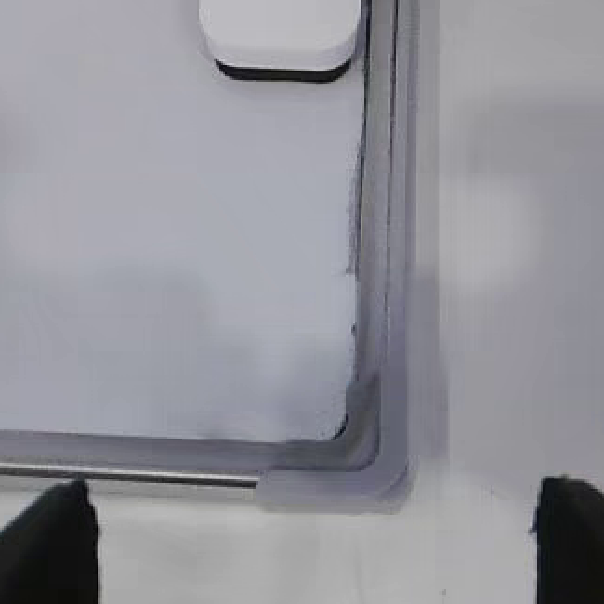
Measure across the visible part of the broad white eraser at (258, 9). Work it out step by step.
Actual size ~ 6.2 cm
Edge pixels: (199, 9), (361, 9)
Size in the image = 361 - 199 = 162 px
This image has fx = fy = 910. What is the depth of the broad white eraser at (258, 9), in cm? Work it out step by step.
Distance = focal length * actual size / size in the image = 910 * 6.2 / 162 = 34.8 cm
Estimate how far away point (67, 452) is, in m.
0.301
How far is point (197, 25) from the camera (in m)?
0.378
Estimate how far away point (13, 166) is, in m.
0.352
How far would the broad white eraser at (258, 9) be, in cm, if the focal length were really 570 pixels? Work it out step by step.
Distance = focal length * actual size / size in the image = 570 * 6.2 / 162 = 21.8 cm
